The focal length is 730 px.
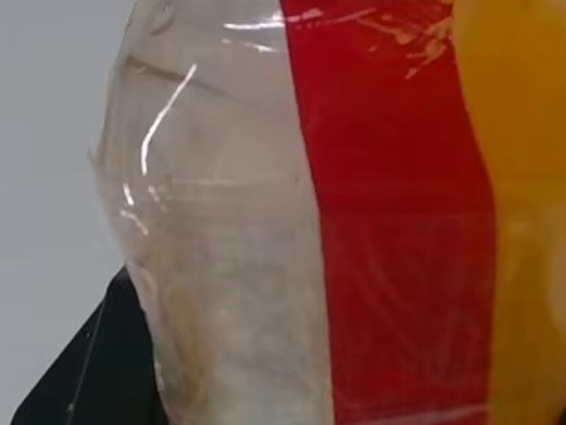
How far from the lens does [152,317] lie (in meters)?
0.069

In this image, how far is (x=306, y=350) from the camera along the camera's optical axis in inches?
2.53

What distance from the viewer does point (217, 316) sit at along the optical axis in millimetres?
65

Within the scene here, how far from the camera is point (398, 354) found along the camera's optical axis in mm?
64

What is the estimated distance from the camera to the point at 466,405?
0.065 metres

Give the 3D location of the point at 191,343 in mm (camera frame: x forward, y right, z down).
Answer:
(66, -8, 12)

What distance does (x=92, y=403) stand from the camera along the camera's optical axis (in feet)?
0.209

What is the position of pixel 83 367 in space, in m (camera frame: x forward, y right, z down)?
(0.067, -0.018, 0.014)

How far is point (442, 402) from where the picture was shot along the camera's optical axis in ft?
0.212

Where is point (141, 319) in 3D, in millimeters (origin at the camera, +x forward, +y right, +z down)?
(70, -14, 10)

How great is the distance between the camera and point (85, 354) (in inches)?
2.67

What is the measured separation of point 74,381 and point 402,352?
0.030m

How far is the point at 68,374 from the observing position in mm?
66
